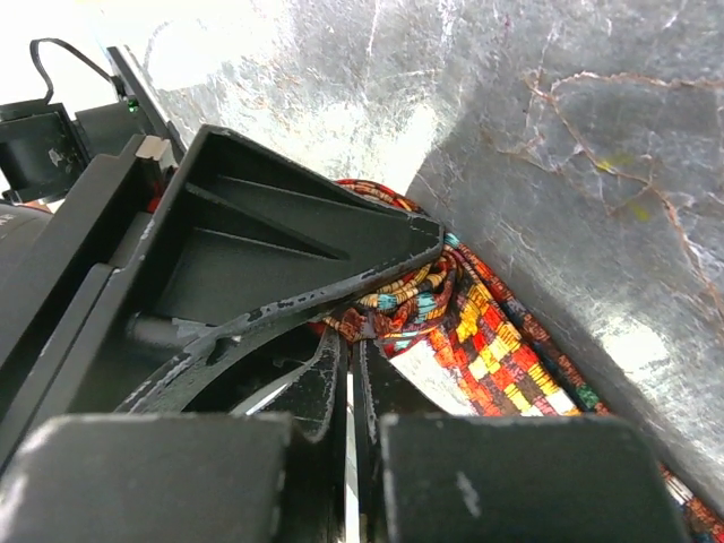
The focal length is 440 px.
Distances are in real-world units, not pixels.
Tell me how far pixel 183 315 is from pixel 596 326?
10.7 centimetres

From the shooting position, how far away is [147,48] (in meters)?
0.372

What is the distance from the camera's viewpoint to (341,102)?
170mm

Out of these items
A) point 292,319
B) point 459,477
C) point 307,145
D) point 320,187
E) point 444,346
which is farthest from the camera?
point 307,145

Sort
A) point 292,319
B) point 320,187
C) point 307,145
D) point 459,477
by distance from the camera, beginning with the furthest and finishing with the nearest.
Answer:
1. point 307,145
2. point 320,187
3. point 292,319
4. point 459,477

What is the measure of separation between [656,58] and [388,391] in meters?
0.080

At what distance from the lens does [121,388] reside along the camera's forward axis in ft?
0.325

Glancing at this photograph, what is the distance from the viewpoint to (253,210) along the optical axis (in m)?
0.125

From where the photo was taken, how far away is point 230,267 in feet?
0.404

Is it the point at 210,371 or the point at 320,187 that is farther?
the point at 320,187

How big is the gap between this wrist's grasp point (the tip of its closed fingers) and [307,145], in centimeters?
10.2

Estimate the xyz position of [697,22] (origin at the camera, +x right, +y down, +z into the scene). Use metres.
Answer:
(0.057, -0.042, 0.074)

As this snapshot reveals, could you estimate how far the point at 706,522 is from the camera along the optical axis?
105mm

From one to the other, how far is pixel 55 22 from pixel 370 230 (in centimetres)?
74.1

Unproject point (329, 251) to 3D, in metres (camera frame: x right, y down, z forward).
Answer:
(-0.009, -0.006, 0.131)

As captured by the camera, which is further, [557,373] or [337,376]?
[557,373]

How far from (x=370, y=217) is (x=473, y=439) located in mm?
113

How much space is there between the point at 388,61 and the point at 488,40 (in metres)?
0.040

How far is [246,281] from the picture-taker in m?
0.122

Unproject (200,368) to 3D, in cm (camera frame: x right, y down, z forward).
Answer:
(-3.8, 2.3, 10.4)

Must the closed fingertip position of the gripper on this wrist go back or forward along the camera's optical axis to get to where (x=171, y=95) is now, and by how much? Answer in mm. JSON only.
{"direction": "forward", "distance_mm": 221}

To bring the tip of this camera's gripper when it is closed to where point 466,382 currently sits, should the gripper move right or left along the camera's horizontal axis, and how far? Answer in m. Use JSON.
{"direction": "right", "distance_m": 0.041}

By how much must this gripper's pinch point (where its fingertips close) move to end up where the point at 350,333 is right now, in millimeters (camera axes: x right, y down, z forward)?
(-1, -3, -17)

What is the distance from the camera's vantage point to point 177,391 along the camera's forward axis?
0.101 meters

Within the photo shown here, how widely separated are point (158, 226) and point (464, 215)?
88mm

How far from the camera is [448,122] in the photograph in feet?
0.422

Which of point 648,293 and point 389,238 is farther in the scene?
point 389,238
